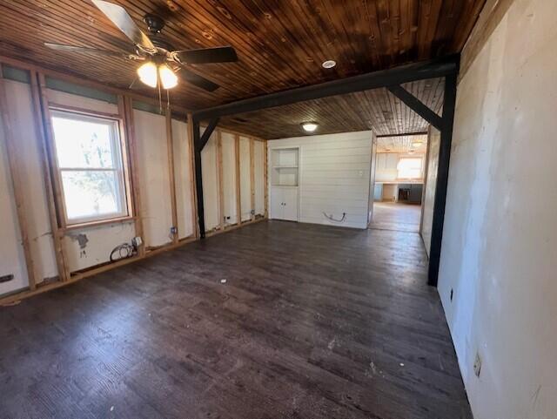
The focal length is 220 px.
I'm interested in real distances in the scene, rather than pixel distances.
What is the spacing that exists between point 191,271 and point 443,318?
304 centimetres

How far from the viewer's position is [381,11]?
1.77 meters

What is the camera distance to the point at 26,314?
2.23 m

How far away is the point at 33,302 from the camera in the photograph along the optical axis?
246cm

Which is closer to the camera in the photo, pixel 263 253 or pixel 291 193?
pixel 263 253

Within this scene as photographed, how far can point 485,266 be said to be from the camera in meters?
1.29

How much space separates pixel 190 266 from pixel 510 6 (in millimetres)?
3953

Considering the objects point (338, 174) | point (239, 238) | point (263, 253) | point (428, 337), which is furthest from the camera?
point (338, 174)

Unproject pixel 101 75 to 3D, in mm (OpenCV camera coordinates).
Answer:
(-2263, -1713, 2873)

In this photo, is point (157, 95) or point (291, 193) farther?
point (291, 193)

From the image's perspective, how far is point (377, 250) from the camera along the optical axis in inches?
161

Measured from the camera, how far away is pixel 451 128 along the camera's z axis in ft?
8.21

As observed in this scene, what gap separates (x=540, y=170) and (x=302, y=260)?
302 centimetres

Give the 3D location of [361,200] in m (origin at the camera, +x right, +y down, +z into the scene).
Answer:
(2.15, -0.22, 5.81)

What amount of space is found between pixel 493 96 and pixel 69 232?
450cm

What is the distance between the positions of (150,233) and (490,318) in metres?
4.38

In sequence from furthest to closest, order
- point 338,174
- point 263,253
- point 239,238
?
1. point 338,174
2. point 239,238
3. point 263,253

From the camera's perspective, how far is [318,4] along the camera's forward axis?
1704 millimetres

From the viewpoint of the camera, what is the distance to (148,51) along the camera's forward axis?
1.88 meters

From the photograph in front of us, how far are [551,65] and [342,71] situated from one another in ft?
7.62

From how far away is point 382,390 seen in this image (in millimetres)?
1437

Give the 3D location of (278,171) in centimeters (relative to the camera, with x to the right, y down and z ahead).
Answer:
(1, -124, 729)

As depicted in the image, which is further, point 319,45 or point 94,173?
point 94,173
